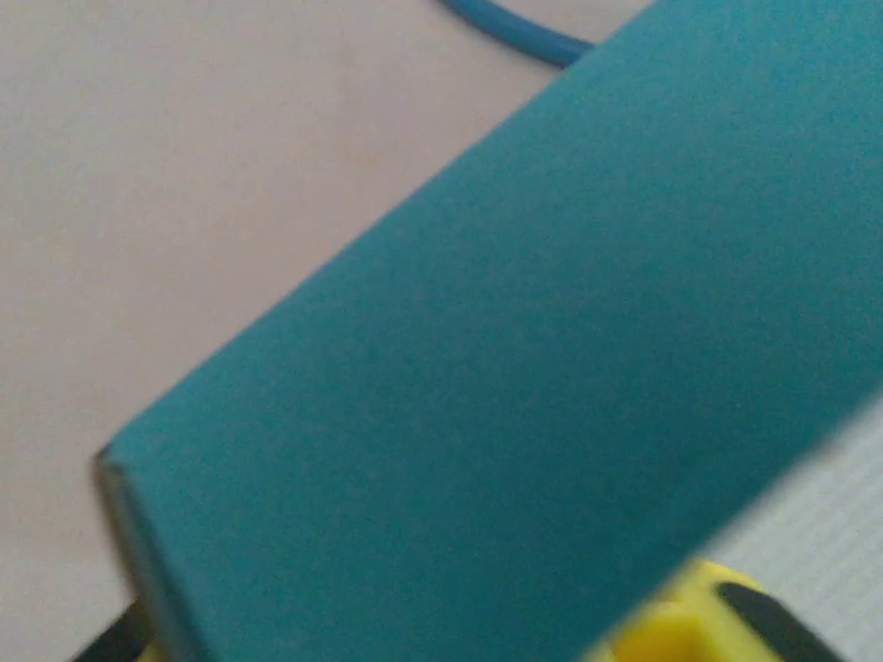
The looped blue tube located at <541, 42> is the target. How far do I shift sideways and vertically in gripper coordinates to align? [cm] Move 3.0 centimeters to the right and 8.1 centimeters up.
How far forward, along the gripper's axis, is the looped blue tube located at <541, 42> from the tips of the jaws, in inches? About 5.1 inches along the axis.
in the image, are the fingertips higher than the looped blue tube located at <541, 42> No.
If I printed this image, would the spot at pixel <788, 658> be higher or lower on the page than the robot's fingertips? The spot at pixel <788, 658> is lower in the image.
